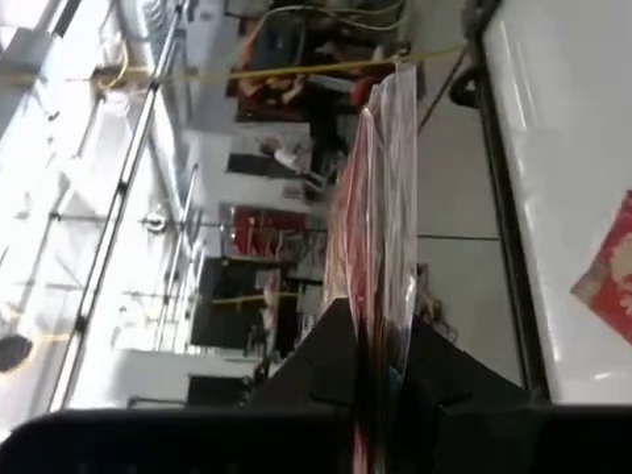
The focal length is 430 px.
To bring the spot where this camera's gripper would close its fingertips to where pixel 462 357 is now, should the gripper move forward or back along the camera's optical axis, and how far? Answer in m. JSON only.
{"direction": "back", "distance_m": 0.040}

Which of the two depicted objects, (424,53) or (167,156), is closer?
(424,53)

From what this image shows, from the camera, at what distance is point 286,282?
3106 millimetres

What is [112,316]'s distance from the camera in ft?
12.49

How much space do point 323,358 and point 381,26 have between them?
4976mm

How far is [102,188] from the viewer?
3.94 metres

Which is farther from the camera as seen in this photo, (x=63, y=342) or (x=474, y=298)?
(x=63, y=342)

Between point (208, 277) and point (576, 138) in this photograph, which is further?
point (208, 277)

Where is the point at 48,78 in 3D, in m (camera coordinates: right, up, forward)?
(-2.164, 1.282, 3.500)

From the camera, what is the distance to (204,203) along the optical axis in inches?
172.43

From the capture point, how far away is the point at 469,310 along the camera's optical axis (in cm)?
248.0

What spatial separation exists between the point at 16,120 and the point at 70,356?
1892 mm

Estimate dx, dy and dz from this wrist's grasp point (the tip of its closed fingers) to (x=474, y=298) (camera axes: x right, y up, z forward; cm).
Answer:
(90.7, -33.5, 232.9)

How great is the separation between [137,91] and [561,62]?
4.50 m

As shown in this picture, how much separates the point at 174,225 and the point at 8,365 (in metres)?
1.75

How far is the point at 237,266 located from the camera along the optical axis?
3150mm

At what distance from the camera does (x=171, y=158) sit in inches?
173.55

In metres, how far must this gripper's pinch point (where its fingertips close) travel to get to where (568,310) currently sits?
0.41

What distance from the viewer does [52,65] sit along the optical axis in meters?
3.53

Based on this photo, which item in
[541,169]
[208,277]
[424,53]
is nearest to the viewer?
[541,169]

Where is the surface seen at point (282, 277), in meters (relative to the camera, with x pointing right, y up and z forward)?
(-0.239, -0.289, 3.077)

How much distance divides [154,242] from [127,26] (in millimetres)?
2171

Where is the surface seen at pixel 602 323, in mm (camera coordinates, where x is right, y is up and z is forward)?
(265, -80, 382)

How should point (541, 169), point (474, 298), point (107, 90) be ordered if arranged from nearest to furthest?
point (541, 169), point (474, 298), point (107, 90)

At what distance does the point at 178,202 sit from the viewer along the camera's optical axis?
4335 mm

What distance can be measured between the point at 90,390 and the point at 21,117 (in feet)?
7.28

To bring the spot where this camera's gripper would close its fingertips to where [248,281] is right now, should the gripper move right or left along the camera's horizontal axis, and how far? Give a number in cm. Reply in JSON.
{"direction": "left", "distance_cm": 50.9}
